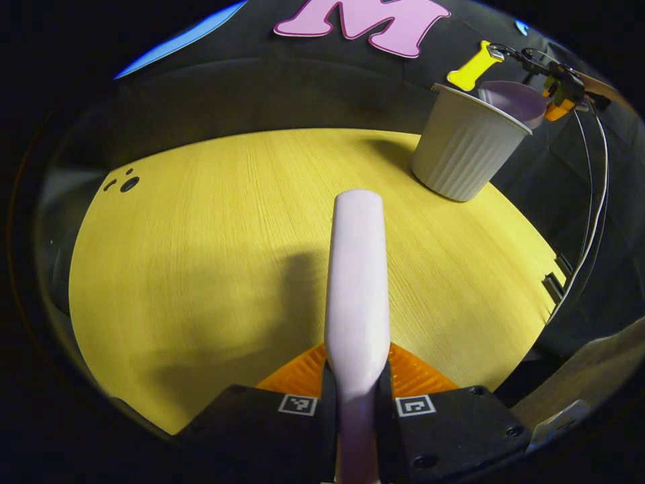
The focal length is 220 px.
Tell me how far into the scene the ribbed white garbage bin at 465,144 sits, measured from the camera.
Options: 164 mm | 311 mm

311 mm

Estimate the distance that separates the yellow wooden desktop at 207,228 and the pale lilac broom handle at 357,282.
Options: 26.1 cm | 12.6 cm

26.1 cm

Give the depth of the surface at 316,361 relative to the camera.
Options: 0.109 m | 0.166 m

0.109 m

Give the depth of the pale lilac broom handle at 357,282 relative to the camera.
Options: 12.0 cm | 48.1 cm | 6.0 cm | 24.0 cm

12.0 cm

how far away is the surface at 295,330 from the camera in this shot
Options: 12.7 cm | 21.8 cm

21.8 cm

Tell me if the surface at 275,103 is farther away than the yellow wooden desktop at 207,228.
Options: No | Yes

Yes

